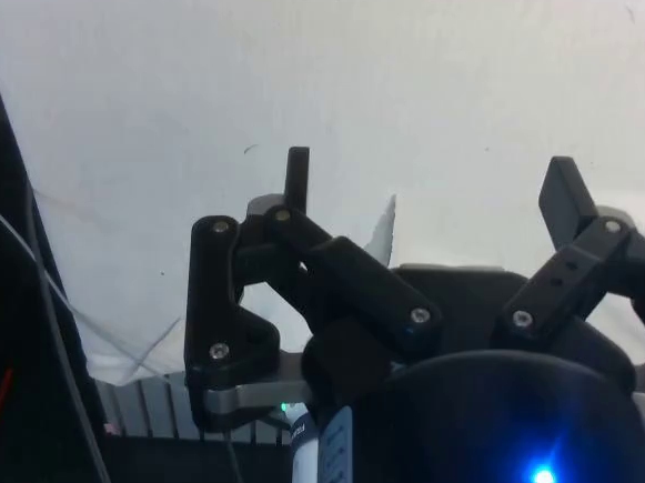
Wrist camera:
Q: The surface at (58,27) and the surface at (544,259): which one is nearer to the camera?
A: The surface at (58,27).
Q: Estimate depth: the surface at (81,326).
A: About 86.2 cm.
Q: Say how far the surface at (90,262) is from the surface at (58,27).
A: About 28.8 cm.
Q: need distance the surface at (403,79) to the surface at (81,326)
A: About 52.4 cm.
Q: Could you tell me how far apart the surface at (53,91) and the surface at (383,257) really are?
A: About 36.8 cm.
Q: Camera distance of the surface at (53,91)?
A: About 62.4 cm.
